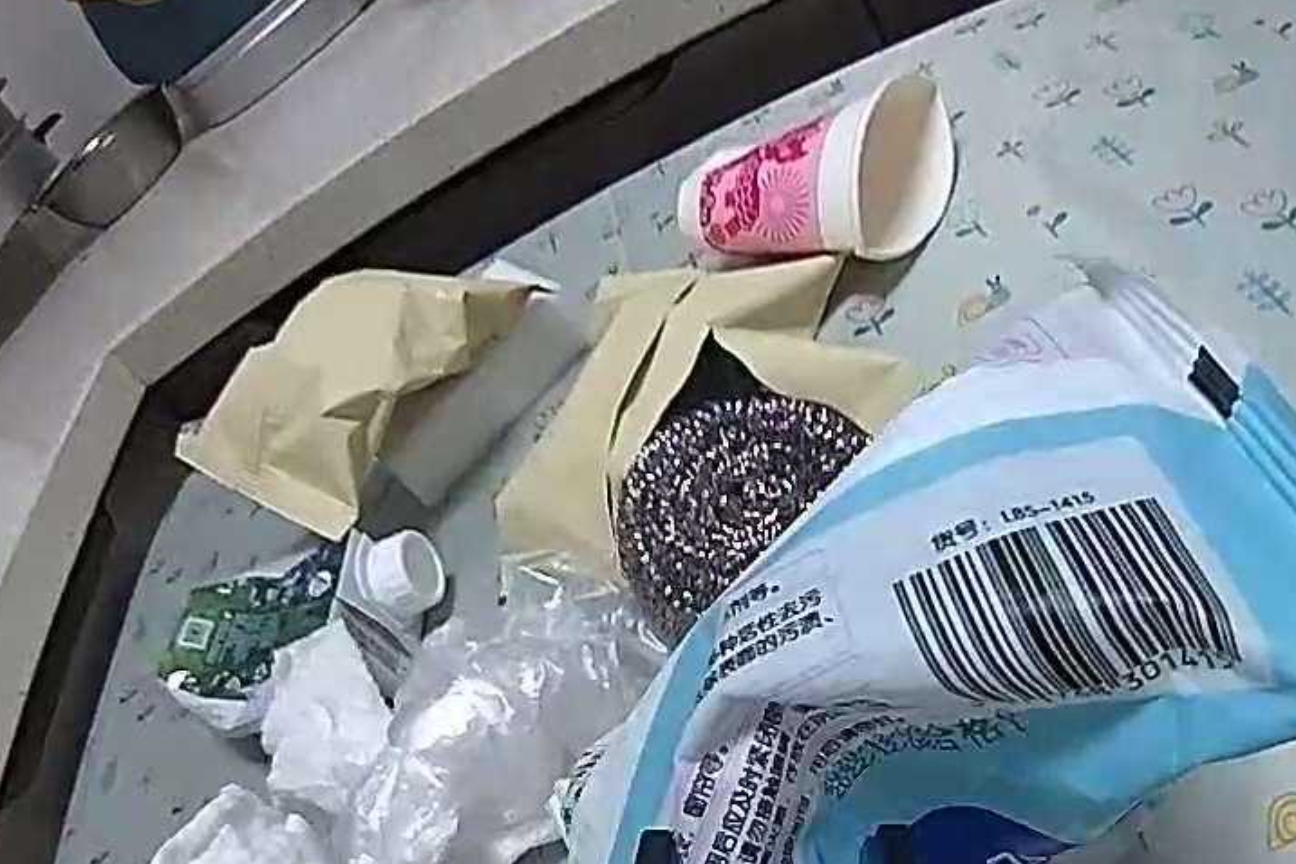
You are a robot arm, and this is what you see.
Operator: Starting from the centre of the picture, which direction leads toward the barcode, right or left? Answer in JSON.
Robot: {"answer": "right"}
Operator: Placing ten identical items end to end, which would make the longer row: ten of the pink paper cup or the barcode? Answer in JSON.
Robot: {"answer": "the pink paper cup"}
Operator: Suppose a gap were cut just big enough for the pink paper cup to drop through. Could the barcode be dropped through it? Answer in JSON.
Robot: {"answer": "yes"}
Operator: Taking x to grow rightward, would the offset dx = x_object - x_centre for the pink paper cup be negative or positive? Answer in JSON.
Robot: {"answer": "positive"}
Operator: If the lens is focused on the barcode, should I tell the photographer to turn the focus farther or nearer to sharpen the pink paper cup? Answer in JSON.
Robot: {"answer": "farther"}
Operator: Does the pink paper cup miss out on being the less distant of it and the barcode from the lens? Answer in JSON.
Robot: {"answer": "yes"}
